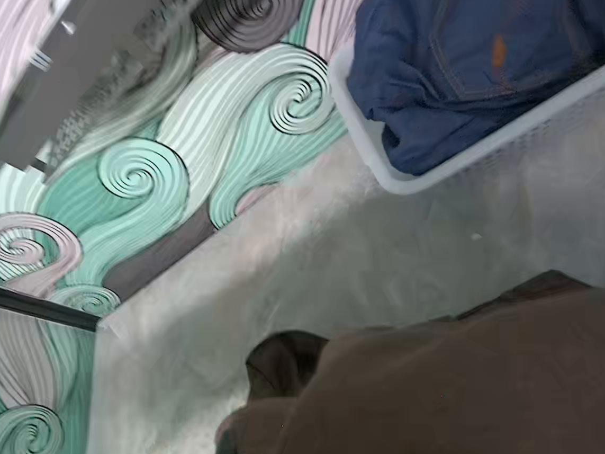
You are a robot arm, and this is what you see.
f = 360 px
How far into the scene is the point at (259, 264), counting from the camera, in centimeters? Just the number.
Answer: 59.7
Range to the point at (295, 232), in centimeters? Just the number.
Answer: 58.2
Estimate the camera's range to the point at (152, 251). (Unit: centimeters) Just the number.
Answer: 73.4
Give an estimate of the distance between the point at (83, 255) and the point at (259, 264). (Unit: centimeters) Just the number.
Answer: 39.8
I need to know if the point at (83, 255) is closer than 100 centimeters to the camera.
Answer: Yes.
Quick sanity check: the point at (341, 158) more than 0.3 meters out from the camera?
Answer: Yes.
